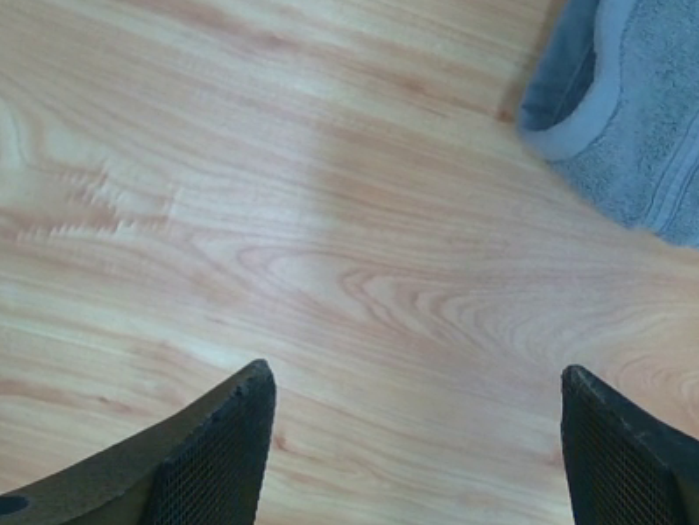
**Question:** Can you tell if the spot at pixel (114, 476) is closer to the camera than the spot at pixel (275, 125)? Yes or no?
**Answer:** yes

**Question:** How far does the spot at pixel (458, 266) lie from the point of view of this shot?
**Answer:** about 28.3 cm

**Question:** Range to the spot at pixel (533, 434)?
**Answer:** about 30.0 cm

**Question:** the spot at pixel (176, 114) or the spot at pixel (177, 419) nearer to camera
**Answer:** the spot at pixel (177, 419)

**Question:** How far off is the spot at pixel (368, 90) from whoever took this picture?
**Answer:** about 26.7 cm

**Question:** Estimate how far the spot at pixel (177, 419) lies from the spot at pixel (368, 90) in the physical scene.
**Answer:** about 18.5 cm

